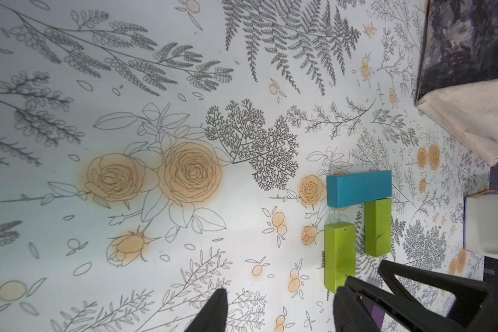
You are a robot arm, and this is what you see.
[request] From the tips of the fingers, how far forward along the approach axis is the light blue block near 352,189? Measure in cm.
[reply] 11.5 cm more.
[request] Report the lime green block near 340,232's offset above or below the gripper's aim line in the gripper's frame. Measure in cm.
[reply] Go 4.1 cm down.
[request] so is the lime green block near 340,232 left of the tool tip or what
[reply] no
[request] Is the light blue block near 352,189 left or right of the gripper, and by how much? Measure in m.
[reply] 0.074 m right, more or less.
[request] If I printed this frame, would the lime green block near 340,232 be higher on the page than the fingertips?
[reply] Yes.
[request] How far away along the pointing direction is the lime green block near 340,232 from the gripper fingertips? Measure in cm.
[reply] 9.2 cm forward.
